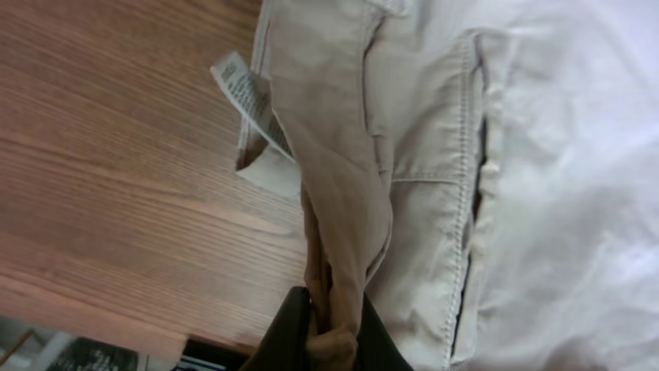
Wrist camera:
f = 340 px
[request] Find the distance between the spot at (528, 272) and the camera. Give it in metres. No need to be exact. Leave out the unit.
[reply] 0.28
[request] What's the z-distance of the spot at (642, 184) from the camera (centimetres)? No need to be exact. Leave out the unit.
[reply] 24
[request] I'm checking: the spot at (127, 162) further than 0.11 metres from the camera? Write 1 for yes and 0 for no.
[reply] 1
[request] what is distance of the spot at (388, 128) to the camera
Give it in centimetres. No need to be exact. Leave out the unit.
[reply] 23
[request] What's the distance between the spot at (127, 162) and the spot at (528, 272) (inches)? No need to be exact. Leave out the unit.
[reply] 13
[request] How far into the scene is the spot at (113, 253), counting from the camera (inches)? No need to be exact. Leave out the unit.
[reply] 12
